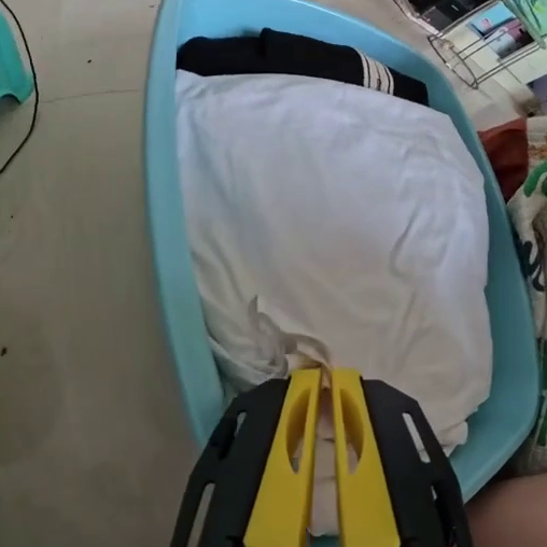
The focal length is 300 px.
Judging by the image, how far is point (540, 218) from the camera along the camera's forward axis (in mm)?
488

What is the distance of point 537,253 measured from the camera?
19.35 inches

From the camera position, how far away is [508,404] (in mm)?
465

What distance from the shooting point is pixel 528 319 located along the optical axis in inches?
19.21

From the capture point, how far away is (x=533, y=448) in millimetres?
409

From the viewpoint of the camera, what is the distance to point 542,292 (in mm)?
486
